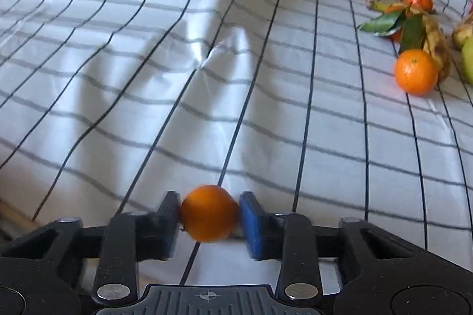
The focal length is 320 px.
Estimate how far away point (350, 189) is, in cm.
18.8
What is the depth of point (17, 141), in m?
0.198
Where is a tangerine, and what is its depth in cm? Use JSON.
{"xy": [209, 214], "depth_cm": 12.5}
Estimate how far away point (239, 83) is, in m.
0.239
